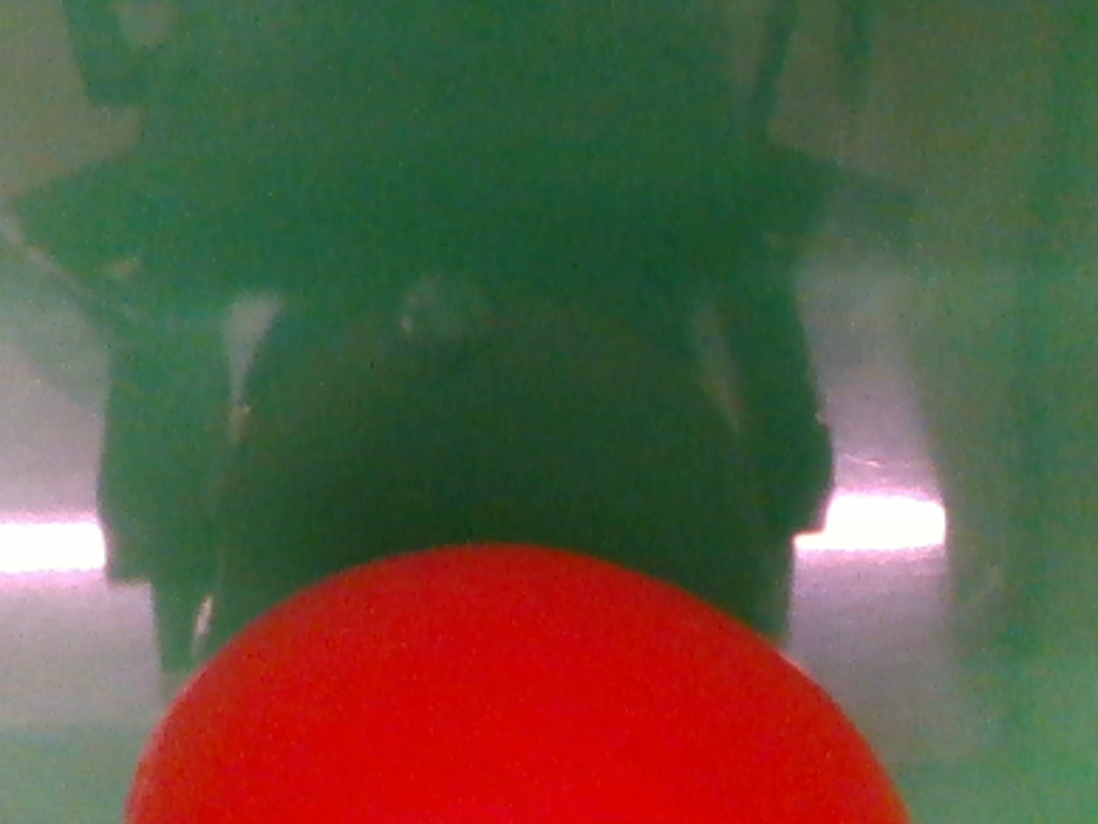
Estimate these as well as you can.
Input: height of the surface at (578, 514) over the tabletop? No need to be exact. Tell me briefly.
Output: The surface at (578, 514) is 0cm above the tabletop.
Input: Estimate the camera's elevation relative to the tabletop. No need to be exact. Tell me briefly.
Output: The lens's height over the tabletop is 15cm.
